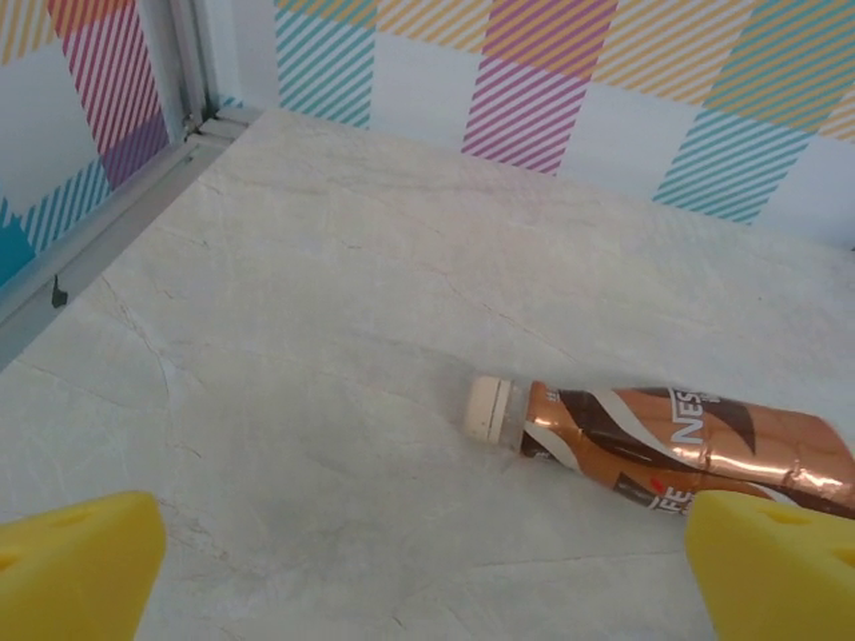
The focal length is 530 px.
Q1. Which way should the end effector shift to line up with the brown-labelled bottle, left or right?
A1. Right.

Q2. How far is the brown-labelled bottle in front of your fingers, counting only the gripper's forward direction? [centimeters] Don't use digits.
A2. Eleven centimetres.

